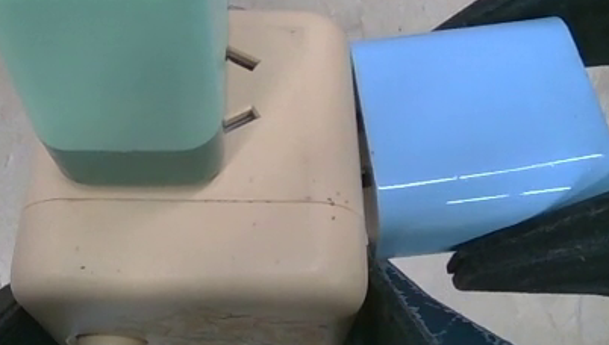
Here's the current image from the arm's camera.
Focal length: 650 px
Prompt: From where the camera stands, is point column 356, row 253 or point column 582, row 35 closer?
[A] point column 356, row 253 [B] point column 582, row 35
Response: [A]

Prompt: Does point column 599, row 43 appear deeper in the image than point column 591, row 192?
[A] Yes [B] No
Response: [A]

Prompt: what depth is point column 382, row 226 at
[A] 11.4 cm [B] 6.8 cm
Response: [A]

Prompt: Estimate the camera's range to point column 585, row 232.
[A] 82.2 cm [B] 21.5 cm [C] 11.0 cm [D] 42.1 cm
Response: [C]

